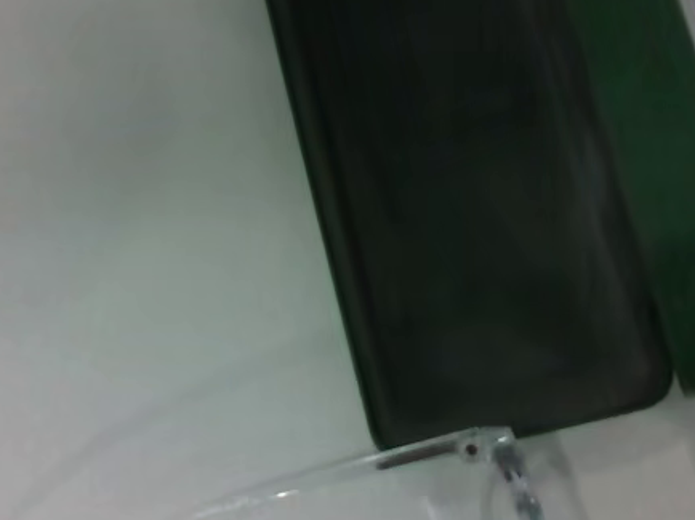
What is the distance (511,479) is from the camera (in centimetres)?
21.5

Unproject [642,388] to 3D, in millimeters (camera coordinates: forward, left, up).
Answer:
(208, -63, -27)

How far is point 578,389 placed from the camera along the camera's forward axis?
0.208 m

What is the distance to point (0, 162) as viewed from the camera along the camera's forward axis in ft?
0.772

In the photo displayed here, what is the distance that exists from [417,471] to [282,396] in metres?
0.035

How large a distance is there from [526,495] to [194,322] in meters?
0.085

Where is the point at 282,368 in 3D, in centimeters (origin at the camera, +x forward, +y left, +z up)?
(22.3, 1.5, -2.5)

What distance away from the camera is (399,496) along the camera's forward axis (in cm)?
21.6

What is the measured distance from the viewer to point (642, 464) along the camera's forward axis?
8.44 inches

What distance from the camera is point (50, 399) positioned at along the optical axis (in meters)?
0.222

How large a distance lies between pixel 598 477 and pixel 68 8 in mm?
170

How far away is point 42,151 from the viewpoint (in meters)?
0.236

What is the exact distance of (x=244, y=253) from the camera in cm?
23.0

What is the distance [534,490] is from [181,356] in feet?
0.279

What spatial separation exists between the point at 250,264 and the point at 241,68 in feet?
0.165

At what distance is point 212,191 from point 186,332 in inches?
1.37

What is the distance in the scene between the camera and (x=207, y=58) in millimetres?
241

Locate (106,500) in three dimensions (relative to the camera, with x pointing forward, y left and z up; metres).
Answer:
(0.217, 0.054, -0.054)
